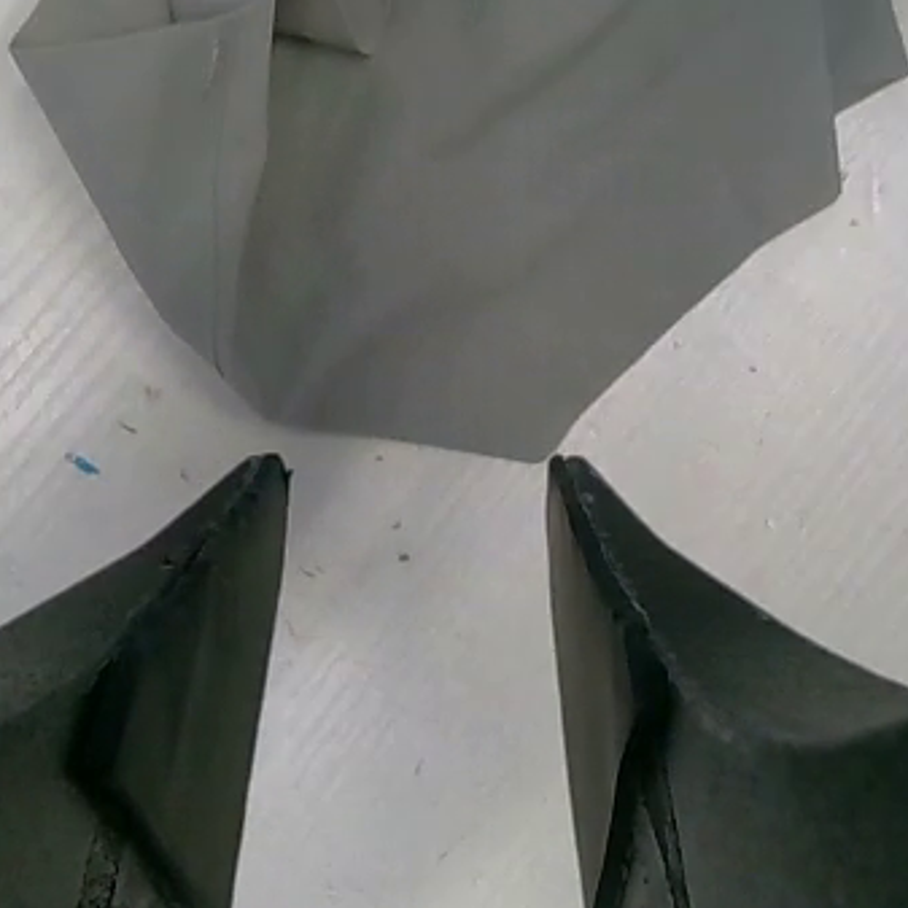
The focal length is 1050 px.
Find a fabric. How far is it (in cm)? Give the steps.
Pixel: (464, 14)
Endpoints: (14, 51), (901, 51)
Apparent size = 901 - 14 = 887 px
Actual size: about 17.4 cm
Depth = focal length * actual size / apparent size = 1050 * 17.4 / 887 = 20.6 cm
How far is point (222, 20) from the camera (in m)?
0.192
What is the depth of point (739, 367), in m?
0.218
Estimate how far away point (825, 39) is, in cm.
21.4
